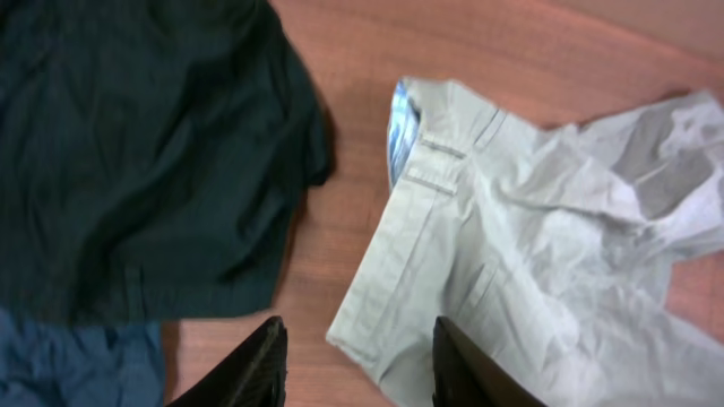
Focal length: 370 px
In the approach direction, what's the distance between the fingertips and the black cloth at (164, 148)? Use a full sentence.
For the fingertips to be even with the black cloth at (164, 148), the arm must advance 0.180 m.
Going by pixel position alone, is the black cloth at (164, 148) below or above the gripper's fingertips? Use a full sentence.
In the picture, the black cloth at (164, 148) is above the gripper's fingertips.
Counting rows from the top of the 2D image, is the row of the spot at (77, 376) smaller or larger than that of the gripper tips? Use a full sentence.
The row number is larger for the spot at (77, 376).
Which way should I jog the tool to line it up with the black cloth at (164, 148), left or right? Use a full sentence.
The lateral correction needed for the black cloth at (164, 148) is to the left.
